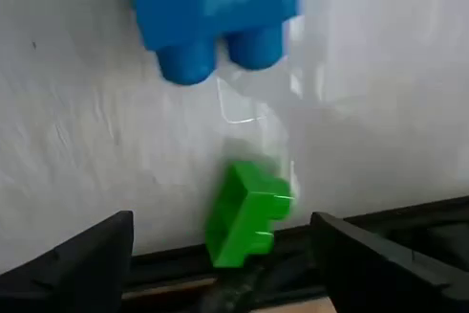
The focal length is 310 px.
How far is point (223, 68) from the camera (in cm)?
17.1
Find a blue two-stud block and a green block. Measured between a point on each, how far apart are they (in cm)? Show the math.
Blue two-stud block: pixel (181, 24), depth ≈ 12.3 cm
Green block: pixel (253, 200), depth ≈ 18.0 cm
Gap across the image ≈ 8.4 cm
Depth gap = 18.0 - 12.3 = 5.7 cm
Distance = √(gap across the image² + depth gap²) = √(8.4² + 5.7²) = 10.2 cm
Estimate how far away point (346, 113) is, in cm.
19.1
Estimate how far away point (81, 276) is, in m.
0.066
